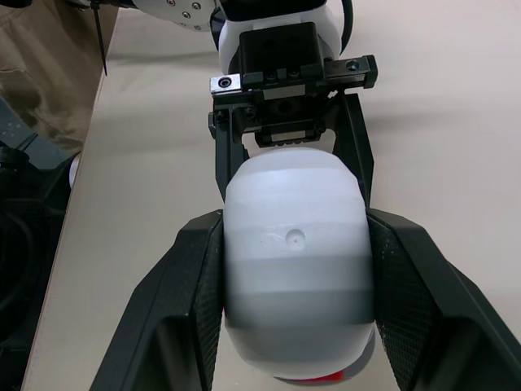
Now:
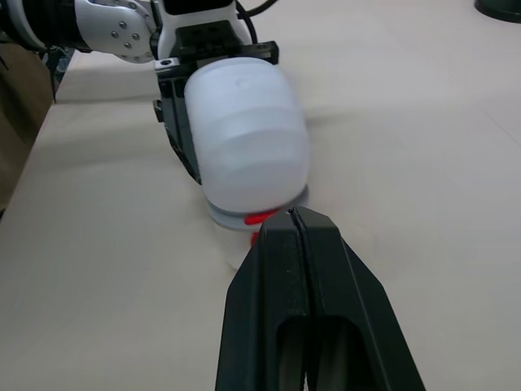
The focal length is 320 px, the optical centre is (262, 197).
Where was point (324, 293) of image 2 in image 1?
on the gripper
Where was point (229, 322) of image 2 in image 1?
on the gripper
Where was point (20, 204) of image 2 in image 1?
[82, 195]
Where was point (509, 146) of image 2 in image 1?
out of view
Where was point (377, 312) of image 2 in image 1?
on the gripper
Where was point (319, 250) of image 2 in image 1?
on the gripper
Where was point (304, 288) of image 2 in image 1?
on the gripper
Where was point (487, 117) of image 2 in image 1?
out of view
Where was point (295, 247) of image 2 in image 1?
on the gripper
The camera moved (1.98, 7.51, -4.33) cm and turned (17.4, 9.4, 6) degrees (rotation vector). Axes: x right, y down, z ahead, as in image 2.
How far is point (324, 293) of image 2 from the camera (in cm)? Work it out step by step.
Same point in image 1: it moves with the camera, so can't triangulate
Estimated depth ≈ 6.0 cm
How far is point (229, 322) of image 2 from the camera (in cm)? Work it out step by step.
Same point in image 1: it moves with the camera, so can't triangulate
Estimated depth ≈ 6.2 cm
